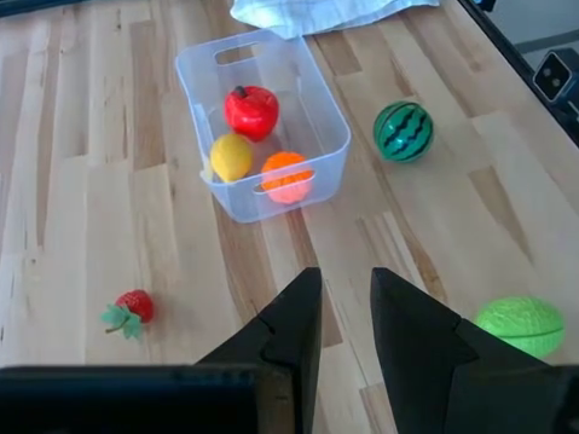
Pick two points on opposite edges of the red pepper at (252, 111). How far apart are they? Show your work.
Real size ~ 5.7 cm
Edge pixels: (227, 99), (276, 123)
Apparent size = sqrt((276 - 227)**2 + (123 - 99)**2) = 55 px
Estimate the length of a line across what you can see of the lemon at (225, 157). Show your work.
Real size ~ 4.0 cm
Edge pixels: (210, 157), (252, 157)
Apparent size = 252 - 210 = 42 px
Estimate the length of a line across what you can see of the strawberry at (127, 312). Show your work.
Real size ~ 2.9 cm
Edge pixels: (114, 303), (142, 323)
Apparent size = sqrt((142 - 114)**2 + (323 - 303)**2) = 34 px
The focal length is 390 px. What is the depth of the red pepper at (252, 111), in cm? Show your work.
Distance = focal length * real size / apparent size = 390 * 5.7 / 55 = 40.4 cm
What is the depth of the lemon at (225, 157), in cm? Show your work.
Distance = focal length * real size / apparent size = 390 * 4.0 / 42 = 37.1 cm
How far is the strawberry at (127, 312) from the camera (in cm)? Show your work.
Distance = focal length * real size / apparent size = 390 * 2.9 / 34 = 33.3 cm
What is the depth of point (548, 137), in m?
0.441
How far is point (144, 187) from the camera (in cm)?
43.3
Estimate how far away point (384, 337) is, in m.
0.090
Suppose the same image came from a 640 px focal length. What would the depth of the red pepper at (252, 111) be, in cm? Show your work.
Distance = focal length * real size / apparent size = 640 * 5.7 / 55 = 66.3 cm
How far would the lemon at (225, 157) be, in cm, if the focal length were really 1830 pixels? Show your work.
Distance = focal length * real size / apparent size = 1830 * 4.0 / 42 = 174.3 cm
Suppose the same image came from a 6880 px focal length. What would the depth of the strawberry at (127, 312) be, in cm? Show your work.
Distance = focal length * real size / apparent size = 6880 * 2.9 / 34 = 586.8 cm
